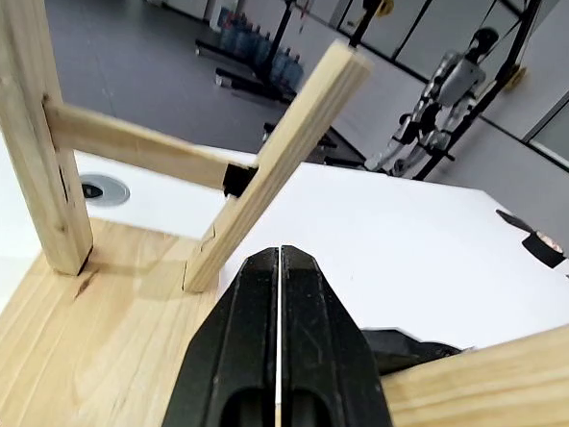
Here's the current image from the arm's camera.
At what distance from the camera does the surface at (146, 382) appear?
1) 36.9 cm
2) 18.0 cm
2) 18.0 cm

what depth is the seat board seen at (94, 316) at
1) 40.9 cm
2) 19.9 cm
2) 19.9 cm

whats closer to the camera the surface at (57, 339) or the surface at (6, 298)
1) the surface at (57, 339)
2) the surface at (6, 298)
1) the surface at (57, 339)

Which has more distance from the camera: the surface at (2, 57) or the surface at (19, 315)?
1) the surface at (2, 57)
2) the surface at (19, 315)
2) the surface at (19, 315)

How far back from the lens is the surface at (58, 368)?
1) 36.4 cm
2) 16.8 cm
2) 16.8 cm

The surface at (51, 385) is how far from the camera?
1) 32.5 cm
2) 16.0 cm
2) 16.0 cm

